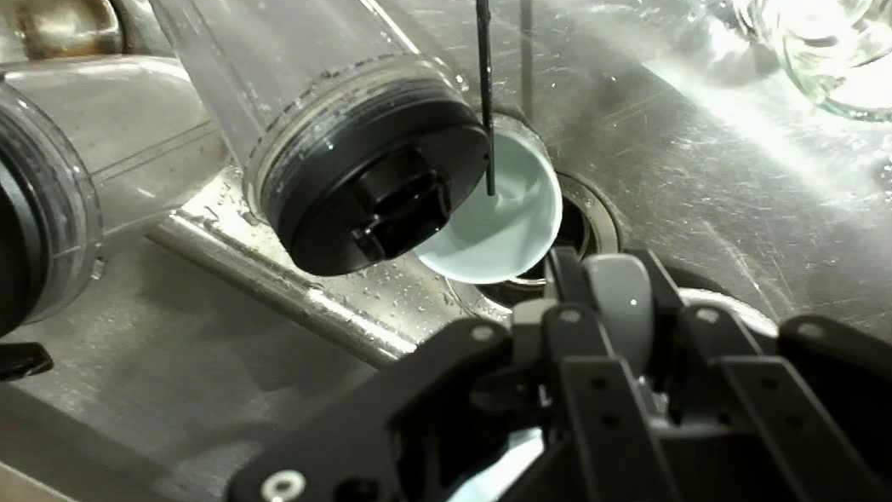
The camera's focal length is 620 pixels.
Input: Suppose a cable pulls the cup and the black lid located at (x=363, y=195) toward the lens at the same speed. Does the black lid arrive first?
Output: Yes
Input: Would the lens need a longer focus distance for the black lid than for the cup?
Output: No
